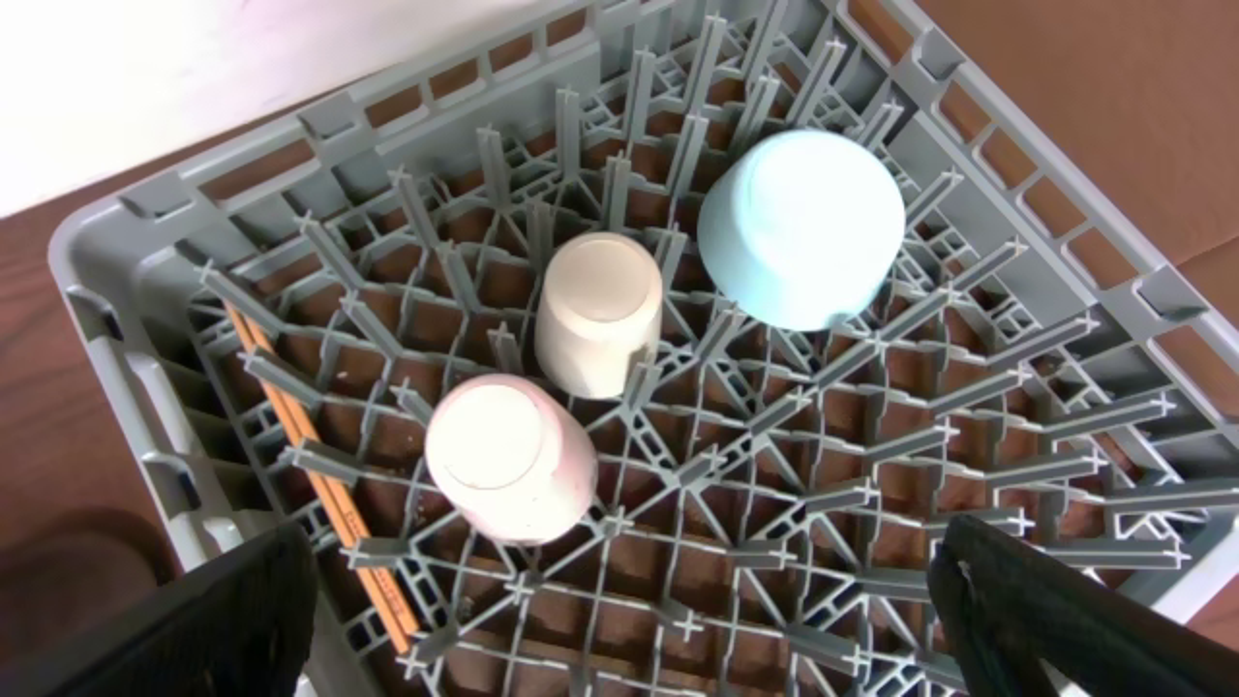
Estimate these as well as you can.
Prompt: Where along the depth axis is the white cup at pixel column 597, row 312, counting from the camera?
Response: 11.7 in

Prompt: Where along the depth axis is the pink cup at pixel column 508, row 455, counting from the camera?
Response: 9.9 in

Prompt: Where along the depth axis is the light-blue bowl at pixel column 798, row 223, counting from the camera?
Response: 13.1 in

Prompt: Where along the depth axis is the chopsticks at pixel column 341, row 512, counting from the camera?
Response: 13.5 in

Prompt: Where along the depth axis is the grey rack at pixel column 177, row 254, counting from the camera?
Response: 13.9 in

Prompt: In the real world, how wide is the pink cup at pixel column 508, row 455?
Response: 2.3 in

